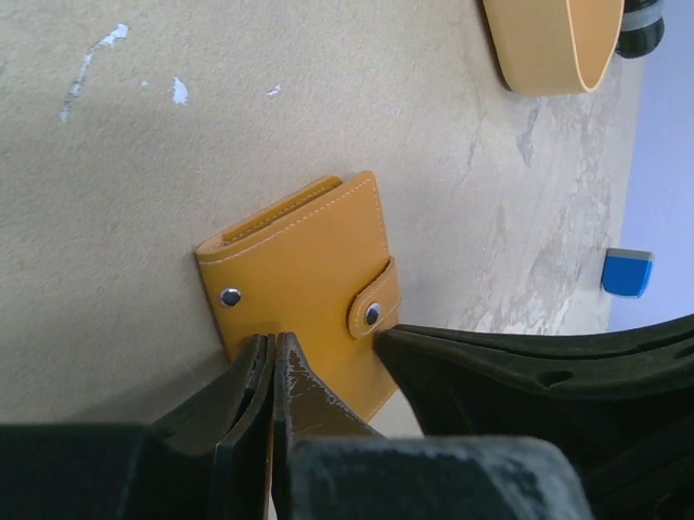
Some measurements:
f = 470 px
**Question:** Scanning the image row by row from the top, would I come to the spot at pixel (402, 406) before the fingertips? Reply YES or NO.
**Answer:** NO

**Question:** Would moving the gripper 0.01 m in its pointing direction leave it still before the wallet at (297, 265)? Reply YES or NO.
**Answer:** YES

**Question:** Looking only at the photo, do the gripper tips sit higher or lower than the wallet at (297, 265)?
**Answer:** lower

